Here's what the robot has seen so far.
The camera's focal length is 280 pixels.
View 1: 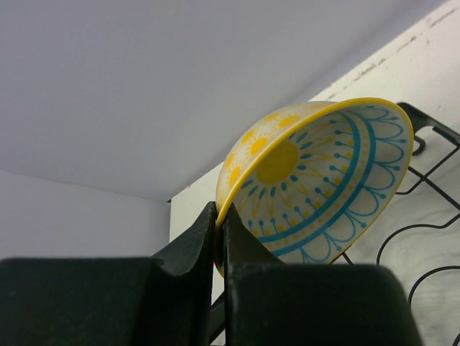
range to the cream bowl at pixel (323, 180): 7 in.
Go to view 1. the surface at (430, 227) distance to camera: 8 in.
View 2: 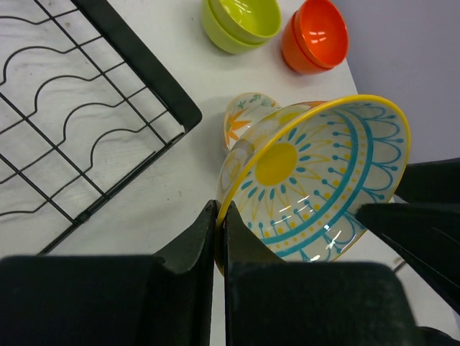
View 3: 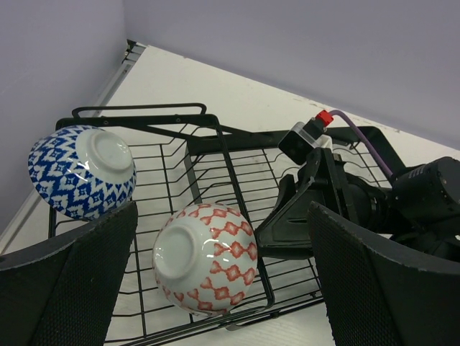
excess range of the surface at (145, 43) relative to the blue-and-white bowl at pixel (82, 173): 16 in.
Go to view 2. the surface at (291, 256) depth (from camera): 7 in.
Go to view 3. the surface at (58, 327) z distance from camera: 3 in.
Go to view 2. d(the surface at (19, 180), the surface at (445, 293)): 13 in.
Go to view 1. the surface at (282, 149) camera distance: 7 in.
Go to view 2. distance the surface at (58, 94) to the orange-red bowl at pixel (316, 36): 16 in.
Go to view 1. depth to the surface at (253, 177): 7 in.
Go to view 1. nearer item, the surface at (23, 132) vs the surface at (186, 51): The surface at (186, 51).
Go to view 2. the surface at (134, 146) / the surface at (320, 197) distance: 8 in.
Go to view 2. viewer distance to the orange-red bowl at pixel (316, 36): 19 in.
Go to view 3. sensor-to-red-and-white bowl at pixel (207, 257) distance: 9 in.
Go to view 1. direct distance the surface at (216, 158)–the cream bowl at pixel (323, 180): 13 in.
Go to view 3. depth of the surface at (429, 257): 3 in.
